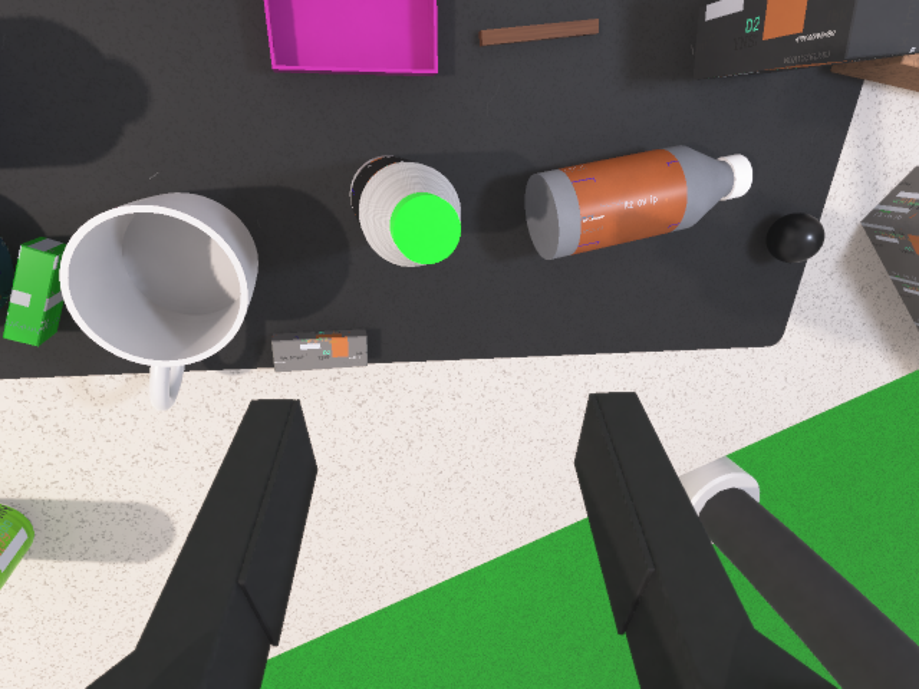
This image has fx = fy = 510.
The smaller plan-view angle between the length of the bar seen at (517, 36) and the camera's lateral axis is 7°.
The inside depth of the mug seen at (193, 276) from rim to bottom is 72 millimeters.
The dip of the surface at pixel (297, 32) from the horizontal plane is 0°.
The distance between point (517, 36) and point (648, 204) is 134 millimeters.
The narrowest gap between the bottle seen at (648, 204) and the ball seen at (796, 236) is 62 millimeters.
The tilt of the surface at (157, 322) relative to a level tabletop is 88°.
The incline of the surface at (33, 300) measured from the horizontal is 0°.
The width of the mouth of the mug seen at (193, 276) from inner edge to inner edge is 78 millimeters.
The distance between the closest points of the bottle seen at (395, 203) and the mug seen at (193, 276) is 65 millimeters.
